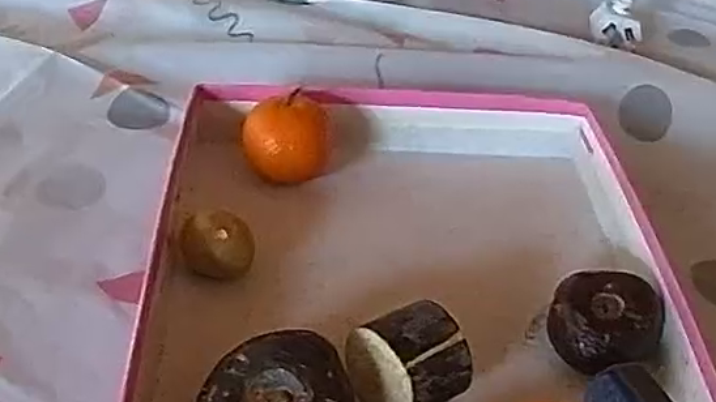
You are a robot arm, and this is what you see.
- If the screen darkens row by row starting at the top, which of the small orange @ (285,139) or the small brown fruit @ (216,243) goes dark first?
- the small orange
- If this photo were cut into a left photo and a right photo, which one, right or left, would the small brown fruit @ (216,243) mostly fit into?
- left
